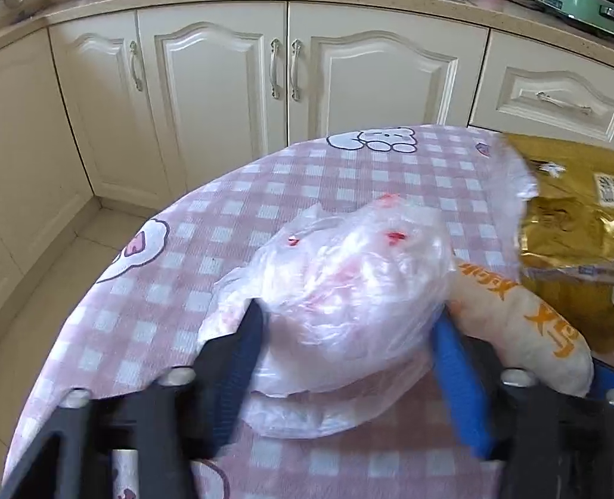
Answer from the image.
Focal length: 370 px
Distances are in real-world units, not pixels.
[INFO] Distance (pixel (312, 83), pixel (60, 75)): 0.86 metres.
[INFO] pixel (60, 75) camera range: 0.90 metres.
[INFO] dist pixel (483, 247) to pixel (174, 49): 0.85 metres.
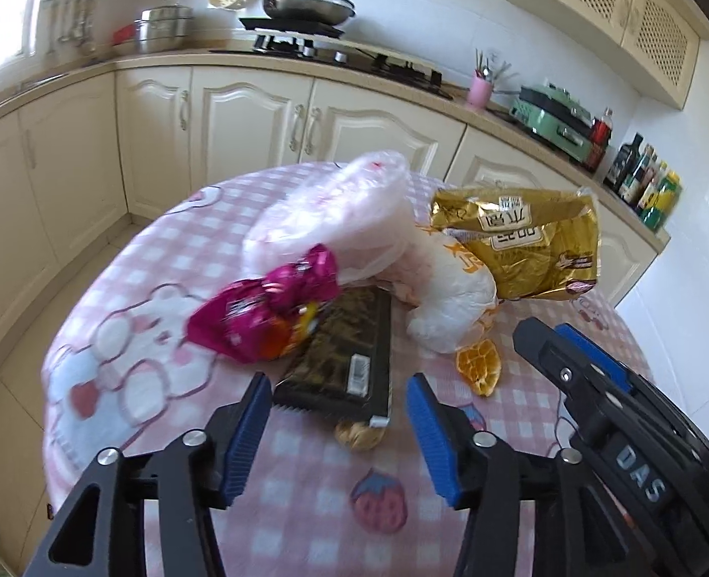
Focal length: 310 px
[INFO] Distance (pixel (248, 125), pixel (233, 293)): 0.86 metres.
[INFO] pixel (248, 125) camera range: 0.79 metres.
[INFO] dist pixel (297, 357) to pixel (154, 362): 0.08 metres.
